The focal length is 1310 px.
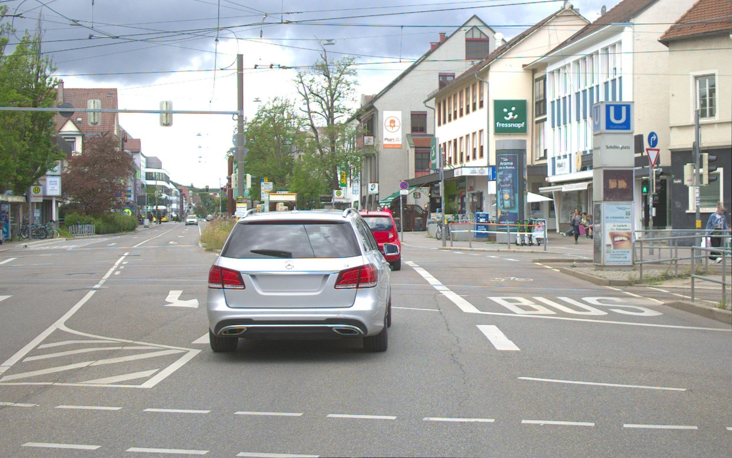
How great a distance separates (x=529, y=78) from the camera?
254ft

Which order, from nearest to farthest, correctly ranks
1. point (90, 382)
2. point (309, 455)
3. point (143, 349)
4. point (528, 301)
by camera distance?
point (309, 455), point (90, 382), point (143, 349), point (528, 301)

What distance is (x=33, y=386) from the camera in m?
11.2

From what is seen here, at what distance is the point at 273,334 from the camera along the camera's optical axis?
12.2 meters

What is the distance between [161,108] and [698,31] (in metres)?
22.3

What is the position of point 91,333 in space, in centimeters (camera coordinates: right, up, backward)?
(-331, -132, -1591)

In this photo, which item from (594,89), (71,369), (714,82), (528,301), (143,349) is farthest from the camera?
(594,89)

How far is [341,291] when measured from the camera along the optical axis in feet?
40.1

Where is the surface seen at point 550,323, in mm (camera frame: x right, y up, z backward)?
(2469, -1292, -17247)

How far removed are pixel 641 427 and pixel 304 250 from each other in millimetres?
4191

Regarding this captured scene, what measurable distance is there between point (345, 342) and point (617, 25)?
51537 millimetres

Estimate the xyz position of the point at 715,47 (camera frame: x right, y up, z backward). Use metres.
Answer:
(14.47, 7.20, -53.73)

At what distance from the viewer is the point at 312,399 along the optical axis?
34.3 feet

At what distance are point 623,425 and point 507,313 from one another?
31.4 feet

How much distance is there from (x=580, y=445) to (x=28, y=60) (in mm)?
63806

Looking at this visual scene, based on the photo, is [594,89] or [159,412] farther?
[594,89]

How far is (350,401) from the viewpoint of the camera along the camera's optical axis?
10.3 meters

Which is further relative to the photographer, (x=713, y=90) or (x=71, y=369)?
(x=713, y=90)

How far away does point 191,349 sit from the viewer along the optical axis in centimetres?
1397

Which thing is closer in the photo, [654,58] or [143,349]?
[143,349]

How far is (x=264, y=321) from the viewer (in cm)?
1215

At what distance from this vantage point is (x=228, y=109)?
175 ft

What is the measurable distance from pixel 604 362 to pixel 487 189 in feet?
220
